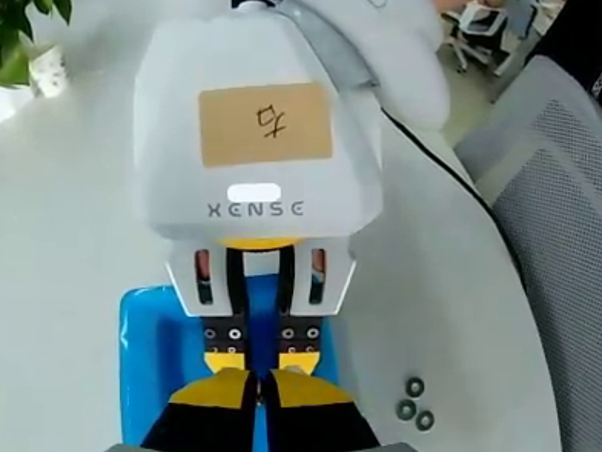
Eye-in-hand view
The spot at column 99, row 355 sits 194 millimeters from the camera.
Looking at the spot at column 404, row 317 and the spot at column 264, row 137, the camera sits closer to the spot at column 264, row 137.
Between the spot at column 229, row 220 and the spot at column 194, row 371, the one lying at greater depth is the spot at column 194, row 371.
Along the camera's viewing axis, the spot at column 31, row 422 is 151 millimeters out.
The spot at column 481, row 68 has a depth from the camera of 1961 millimeters.
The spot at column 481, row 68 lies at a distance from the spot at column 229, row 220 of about 2630 millimeters.
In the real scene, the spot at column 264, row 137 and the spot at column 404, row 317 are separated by 213 millimeters, point to point.
